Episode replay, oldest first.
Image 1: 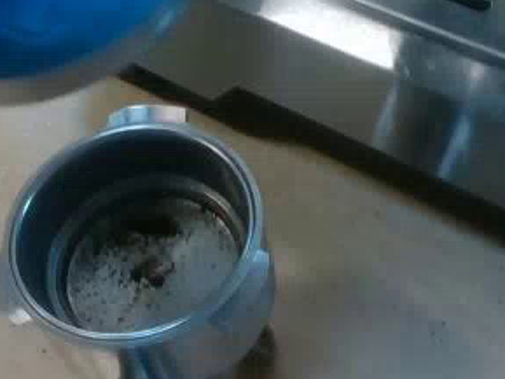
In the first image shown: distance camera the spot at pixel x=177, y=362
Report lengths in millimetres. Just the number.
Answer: 234
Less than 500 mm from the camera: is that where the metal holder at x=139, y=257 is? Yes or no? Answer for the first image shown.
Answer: Yes
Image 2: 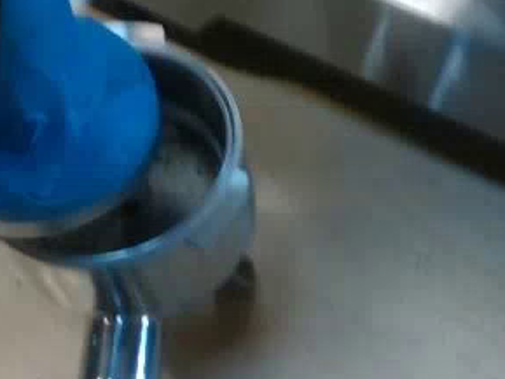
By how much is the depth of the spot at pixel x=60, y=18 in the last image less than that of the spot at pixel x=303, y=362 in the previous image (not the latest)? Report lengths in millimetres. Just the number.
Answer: 94
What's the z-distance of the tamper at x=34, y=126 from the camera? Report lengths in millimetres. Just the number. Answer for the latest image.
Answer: 200
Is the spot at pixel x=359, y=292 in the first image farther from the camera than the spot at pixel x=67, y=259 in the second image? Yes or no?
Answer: Yes
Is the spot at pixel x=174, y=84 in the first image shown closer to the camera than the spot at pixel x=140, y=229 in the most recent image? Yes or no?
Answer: No
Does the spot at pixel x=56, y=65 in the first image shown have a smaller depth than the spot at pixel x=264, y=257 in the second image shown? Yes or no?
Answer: Yes
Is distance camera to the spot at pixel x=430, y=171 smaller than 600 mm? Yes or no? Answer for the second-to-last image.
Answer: Yes
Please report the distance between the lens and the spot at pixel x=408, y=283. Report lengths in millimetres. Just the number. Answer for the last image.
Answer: 276
